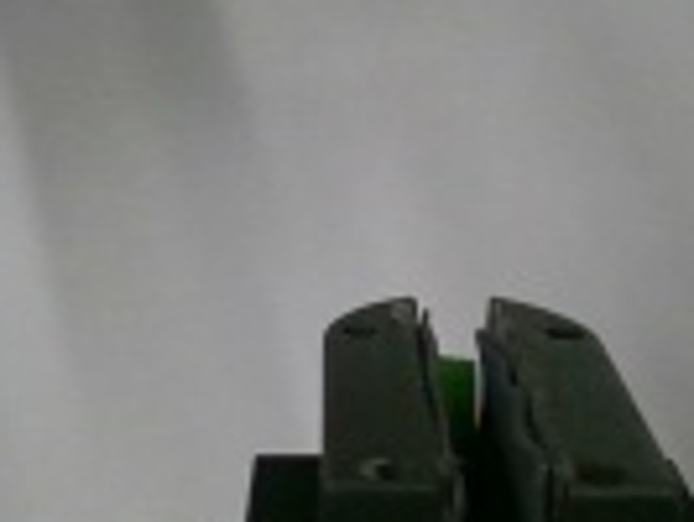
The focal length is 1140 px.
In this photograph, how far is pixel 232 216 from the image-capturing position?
196mm

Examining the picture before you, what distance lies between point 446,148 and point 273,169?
3.0cm

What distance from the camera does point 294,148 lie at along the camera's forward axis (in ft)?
0.657

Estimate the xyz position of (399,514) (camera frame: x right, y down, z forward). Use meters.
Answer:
(0.003, 0.017, 0.074)

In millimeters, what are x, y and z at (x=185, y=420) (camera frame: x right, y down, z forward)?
(-26, 26, 182)

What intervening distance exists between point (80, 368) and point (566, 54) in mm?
99

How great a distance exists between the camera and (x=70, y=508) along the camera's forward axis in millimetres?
179

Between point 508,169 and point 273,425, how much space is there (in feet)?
0.190

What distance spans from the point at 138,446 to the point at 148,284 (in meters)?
0.028

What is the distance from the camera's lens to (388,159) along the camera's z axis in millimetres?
197

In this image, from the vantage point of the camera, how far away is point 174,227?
19.7cm

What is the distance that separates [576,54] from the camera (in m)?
0.199

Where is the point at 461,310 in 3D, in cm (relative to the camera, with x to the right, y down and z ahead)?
(1.8, 0.8, 18.3)

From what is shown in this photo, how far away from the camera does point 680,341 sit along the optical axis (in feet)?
0.573

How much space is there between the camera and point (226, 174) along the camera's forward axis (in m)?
0.200

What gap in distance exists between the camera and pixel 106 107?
21.0 cm

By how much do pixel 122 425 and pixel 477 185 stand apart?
0.232 feet
